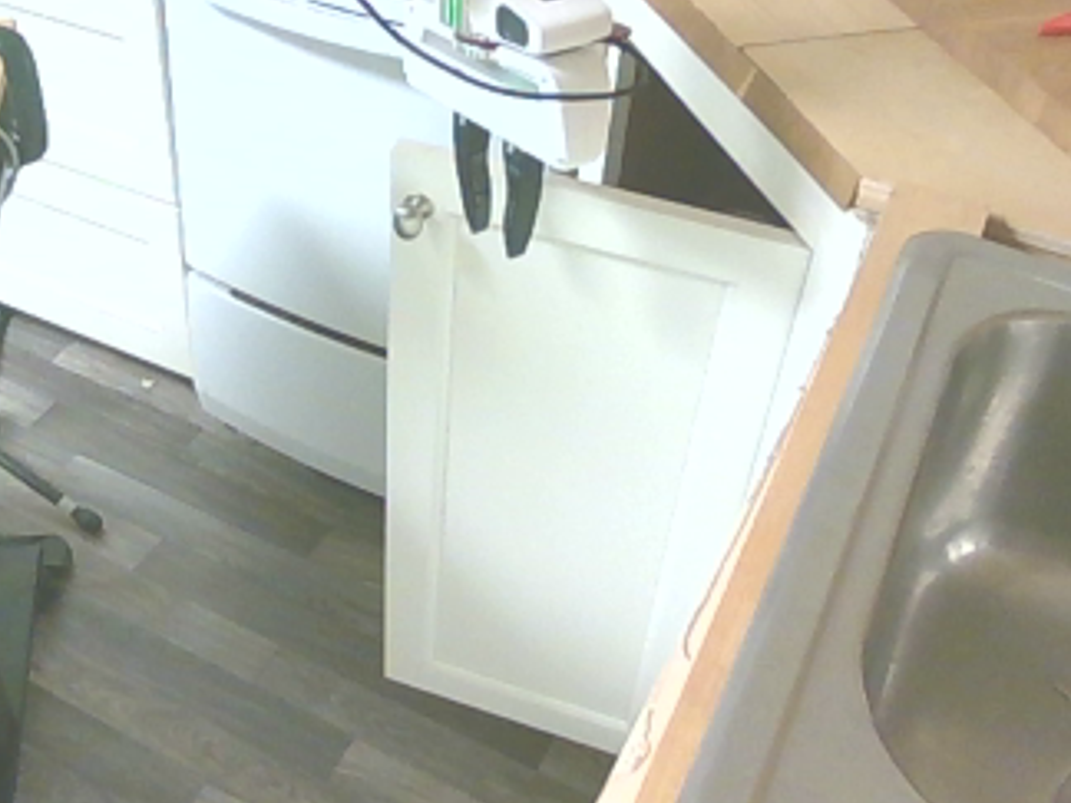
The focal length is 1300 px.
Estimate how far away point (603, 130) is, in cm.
85.5
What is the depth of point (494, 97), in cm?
89.9
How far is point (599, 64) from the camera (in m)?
0.842
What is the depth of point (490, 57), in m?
0.893
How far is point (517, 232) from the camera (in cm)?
94.9
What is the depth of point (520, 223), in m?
0.945
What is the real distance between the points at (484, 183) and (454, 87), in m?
0.081
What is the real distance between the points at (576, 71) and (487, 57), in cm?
8.6
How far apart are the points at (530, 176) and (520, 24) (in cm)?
13.3
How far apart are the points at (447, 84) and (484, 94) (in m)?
0.045
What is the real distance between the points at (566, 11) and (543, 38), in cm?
3.0
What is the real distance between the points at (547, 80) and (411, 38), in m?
0.171
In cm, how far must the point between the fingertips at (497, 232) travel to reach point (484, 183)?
3.9
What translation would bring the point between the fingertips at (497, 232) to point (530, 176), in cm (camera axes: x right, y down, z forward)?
2.1, -3.8, -5.9
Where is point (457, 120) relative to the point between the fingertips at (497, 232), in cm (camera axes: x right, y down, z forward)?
-3.0, -8.2, -2.0
